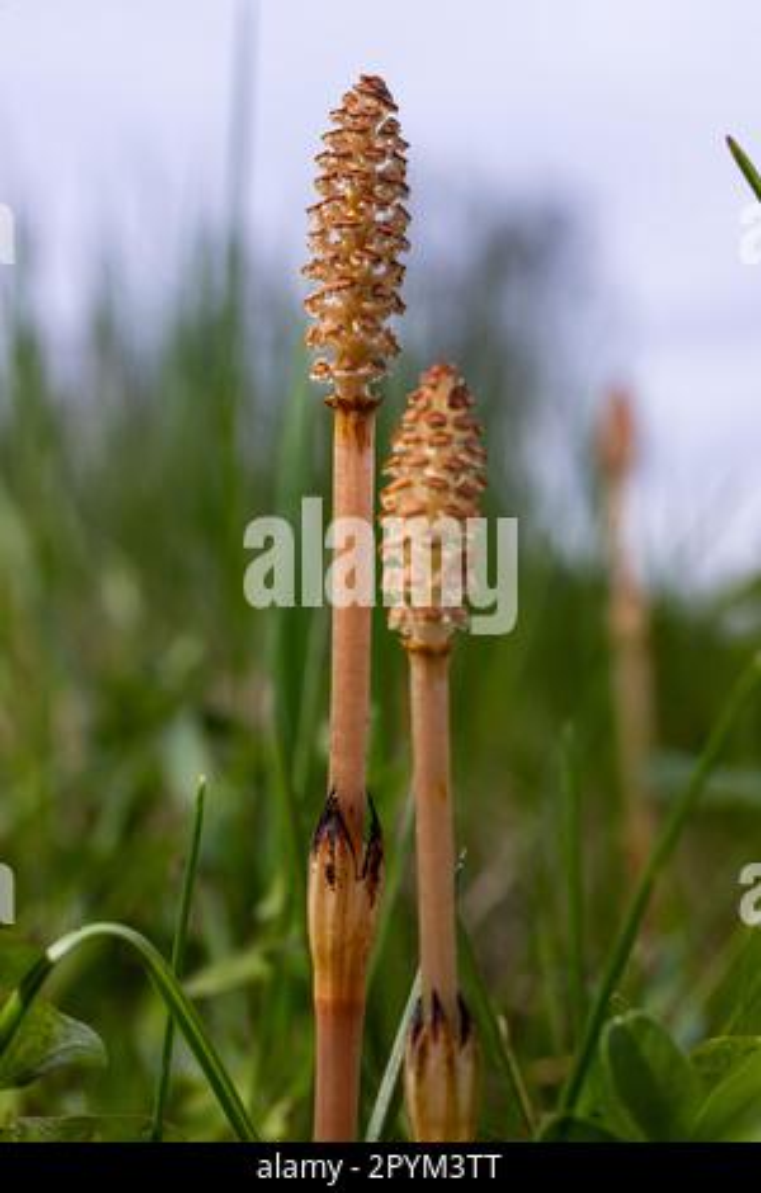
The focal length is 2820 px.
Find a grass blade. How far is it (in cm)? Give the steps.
Pixel: (178, 960)
Endpoints: (156, 1140), (201, 780)
Size in the image = sqrt((201 - 156)^2 + (1140 - 780)^2) = 363 px
True size ≈ 3.4 cm
Depth = focal length * true size / size in the image = 2820 * 3.4 / 363 = 26.4 cm
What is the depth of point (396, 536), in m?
0.221
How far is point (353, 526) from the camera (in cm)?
23.4
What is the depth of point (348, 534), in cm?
23.4
